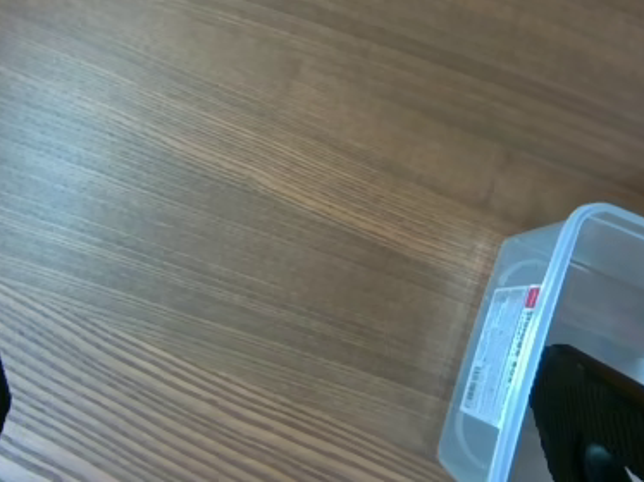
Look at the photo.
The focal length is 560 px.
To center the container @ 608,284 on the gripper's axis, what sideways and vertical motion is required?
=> Right by 240 mm, down by 175 mm.
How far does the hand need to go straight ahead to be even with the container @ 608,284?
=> 253 mm.
